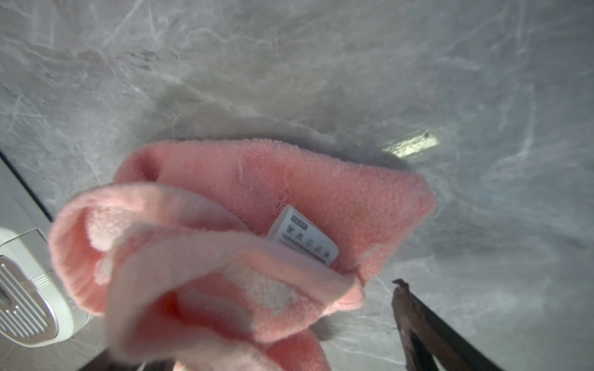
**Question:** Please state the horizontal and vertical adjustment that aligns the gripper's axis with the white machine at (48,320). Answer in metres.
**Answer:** Shift 0.193 metres left and 0.078 metres down.

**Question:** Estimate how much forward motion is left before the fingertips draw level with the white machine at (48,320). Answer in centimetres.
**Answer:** Looks like 3.7 centimetres.

